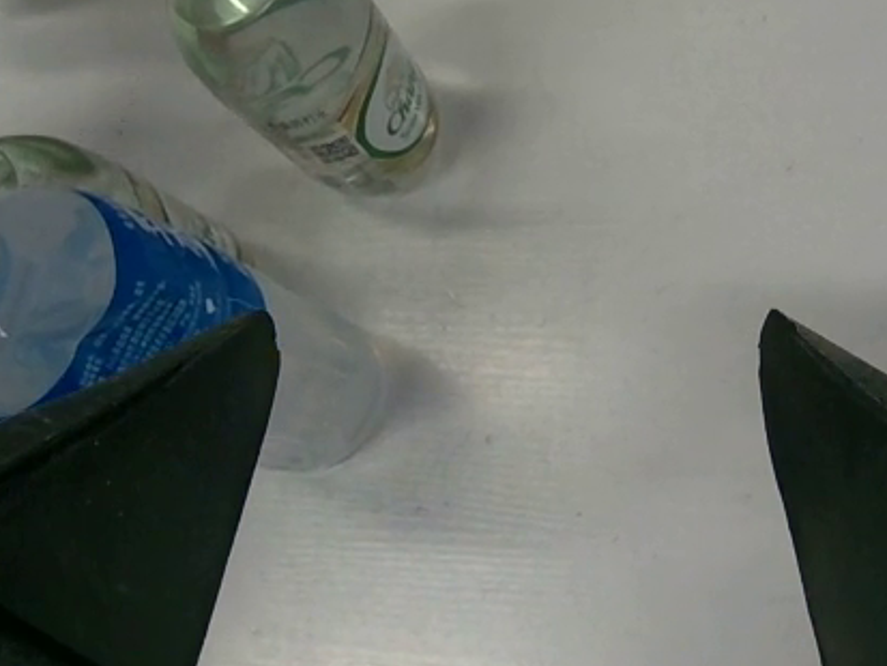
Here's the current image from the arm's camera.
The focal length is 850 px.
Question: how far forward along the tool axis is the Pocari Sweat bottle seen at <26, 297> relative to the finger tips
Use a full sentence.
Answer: The gripper's remaining advance to be level with the Pocari Sweat bottle seen at <26, 297> is 2.5 cm.

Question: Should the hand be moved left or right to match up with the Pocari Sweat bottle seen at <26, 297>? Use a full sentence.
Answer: With respect to the fingers, the Pocari Sweat bottle seen at <26, 297> is located on the left.

